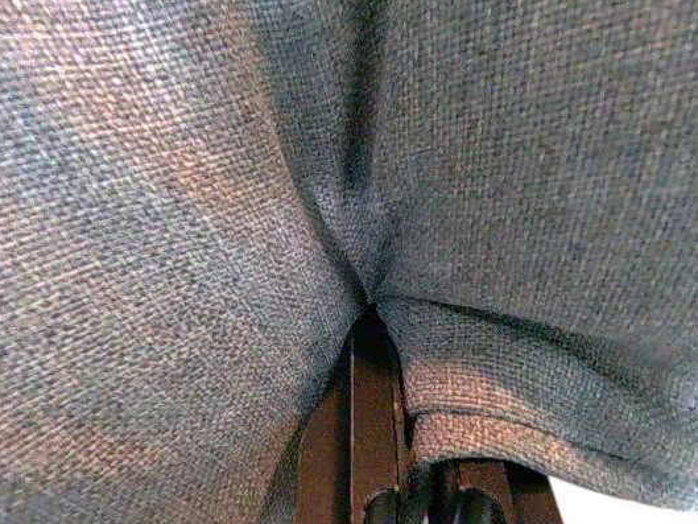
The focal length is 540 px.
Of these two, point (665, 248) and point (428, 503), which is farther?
point (428, 503)

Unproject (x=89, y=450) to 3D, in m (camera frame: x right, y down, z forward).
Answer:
(-0.029, 0.021, 0.061)

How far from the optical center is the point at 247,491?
0.080m

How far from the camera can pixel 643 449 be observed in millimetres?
65

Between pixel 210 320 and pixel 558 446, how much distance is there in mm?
45

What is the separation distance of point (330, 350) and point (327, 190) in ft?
0.084

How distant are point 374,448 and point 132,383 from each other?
30mm

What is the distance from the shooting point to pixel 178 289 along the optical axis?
0.201ft

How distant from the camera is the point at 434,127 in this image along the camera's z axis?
5.8 cm

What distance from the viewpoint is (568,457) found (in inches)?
2.58

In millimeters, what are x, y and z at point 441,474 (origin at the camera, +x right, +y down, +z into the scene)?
(12, 28, 69)

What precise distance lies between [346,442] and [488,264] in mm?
30

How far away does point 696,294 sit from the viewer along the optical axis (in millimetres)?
54

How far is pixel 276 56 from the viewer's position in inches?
2.38

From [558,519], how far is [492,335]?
0.023m

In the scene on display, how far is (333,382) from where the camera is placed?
0.085 meters

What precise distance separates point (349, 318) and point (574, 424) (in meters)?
0.036

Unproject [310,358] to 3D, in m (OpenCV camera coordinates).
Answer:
(-0.006, 0.014, 0.080)

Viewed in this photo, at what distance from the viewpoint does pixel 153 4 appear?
0.054m

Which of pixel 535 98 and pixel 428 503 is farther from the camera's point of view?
pixel 428 503
